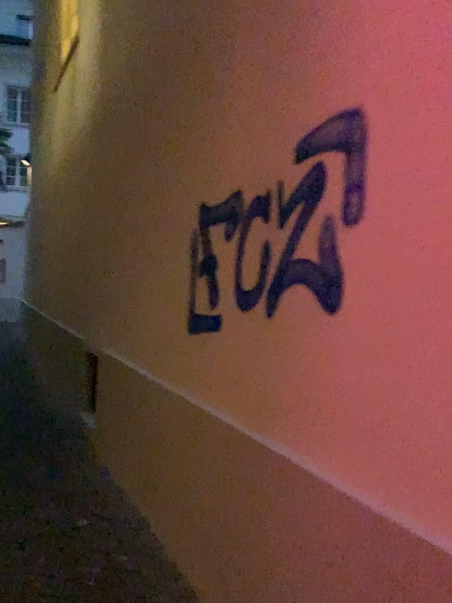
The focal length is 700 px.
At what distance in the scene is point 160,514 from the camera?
3.37 m

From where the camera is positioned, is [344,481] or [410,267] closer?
[410,267]

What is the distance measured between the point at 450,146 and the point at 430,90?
0.16 meters

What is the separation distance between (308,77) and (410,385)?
3.48ft

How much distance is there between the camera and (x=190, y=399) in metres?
3.03

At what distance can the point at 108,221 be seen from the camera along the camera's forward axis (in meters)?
4.92

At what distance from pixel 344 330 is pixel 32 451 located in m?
3.48

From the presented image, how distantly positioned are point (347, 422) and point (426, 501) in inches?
14.7

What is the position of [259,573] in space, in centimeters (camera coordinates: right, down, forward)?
(11, 89, 227)

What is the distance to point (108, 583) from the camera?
2.90 m

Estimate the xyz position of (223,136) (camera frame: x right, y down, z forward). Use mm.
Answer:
(-12, -677, 2901)

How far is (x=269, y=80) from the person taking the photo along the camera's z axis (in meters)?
2.48

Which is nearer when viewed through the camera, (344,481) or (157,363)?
(344,481)

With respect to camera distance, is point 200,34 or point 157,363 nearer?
point 200,34

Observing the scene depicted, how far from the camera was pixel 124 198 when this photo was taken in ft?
14.9

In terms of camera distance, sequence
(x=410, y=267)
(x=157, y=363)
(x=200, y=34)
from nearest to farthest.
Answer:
(x=410, y=267) → (x=200, y=34) → (x=157, y=363)

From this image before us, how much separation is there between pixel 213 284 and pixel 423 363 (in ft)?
4.72

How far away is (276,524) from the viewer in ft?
7.12

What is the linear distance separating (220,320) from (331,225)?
920 mm

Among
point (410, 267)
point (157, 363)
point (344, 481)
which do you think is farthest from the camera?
point (157, 363)

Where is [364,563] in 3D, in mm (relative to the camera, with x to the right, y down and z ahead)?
(335, 634, 1688)

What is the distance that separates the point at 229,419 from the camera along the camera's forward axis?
8.59ft

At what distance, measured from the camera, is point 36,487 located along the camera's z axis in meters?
4.10
